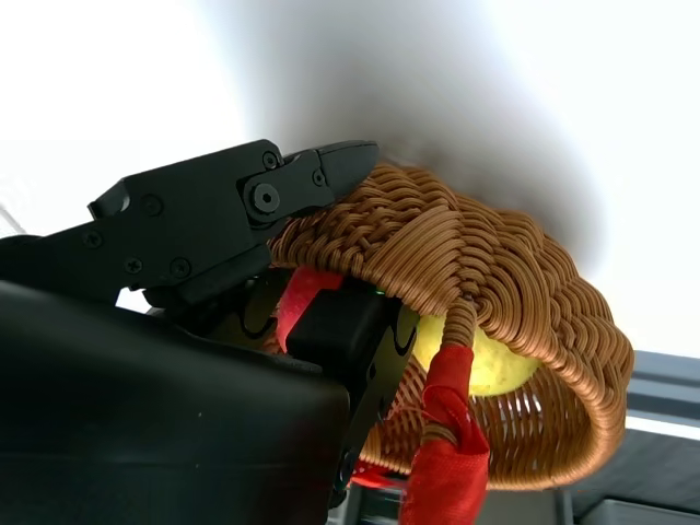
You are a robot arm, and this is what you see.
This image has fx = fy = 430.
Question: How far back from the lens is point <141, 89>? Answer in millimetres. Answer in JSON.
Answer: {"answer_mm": 200}

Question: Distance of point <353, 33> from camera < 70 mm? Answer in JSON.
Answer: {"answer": false}

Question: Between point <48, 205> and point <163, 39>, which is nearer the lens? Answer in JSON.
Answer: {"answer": "point <163, 39>"}

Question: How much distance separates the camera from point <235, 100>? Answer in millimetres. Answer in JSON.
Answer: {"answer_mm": 197}

